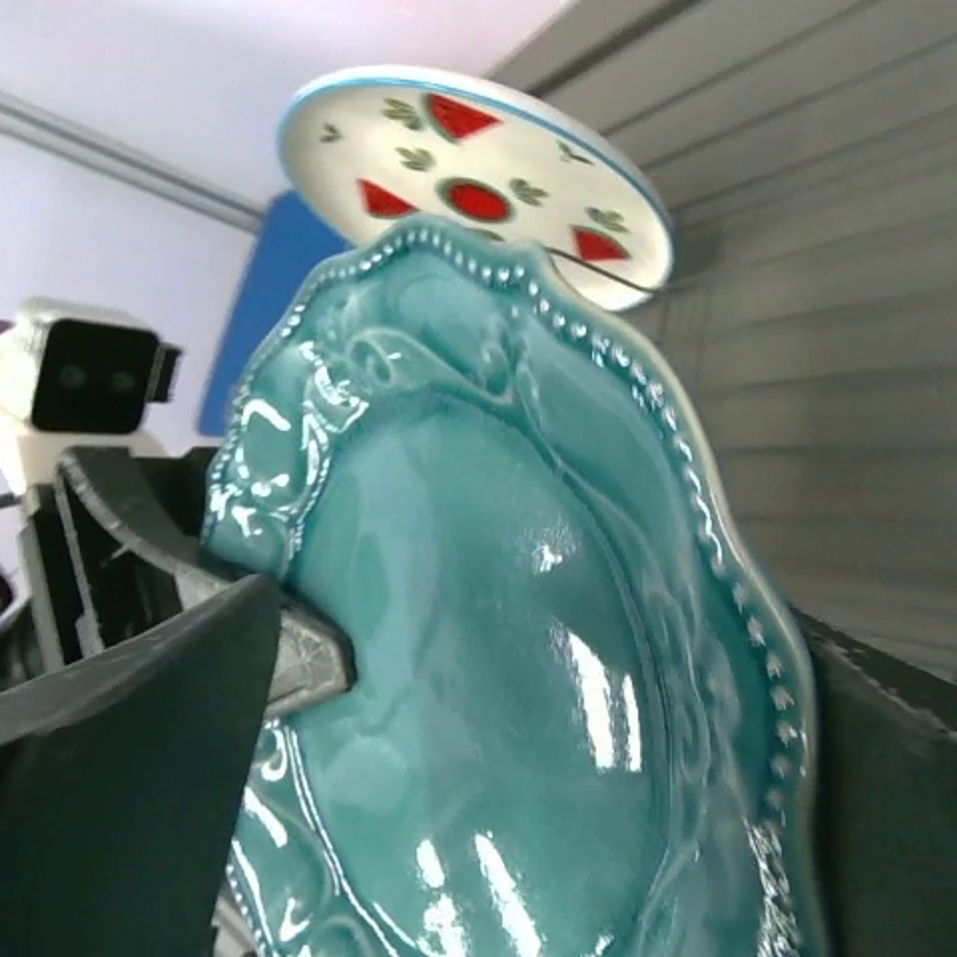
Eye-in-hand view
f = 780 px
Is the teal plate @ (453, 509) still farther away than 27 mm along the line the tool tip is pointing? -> No
